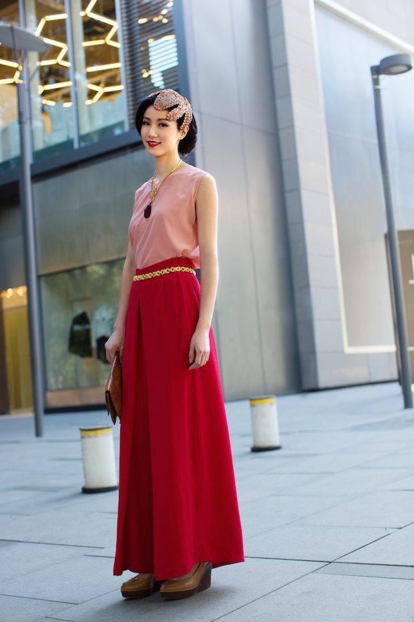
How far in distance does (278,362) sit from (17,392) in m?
7.96

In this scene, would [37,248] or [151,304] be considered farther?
[37,248]

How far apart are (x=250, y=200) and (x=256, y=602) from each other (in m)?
15.7

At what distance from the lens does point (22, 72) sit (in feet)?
42.9

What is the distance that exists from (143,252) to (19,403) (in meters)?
19.4

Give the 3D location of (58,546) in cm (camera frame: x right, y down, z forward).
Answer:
(-89, 140, 467)

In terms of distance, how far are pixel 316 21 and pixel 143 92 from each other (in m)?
5.81

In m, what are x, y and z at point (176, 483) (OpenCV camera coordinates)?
(-0.13, 0.72, 3.26)

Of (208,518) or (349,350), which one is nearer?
(208,518)

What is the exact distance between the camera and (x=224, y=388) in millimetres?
16812

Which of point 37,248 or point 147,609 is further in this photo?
point 37,248

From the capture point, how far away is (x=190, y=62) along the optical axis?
17.0 m

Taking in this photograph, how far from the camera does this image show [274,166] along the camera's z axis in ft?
62.6

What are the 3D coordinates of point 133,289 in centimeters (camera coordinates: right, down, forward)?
(-34, -10, 361)

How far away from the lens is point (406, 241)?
13211mm

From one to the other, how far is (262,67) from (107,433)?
14305 millimetres

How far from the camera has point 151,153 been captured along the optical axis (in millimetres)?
3531

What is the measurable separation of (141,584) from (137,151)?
1504cm

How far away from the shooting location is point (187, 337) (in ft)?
11.1

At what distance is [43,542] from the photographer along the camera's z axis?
15.9 feet

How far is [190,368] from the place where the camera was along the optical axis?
3338mm
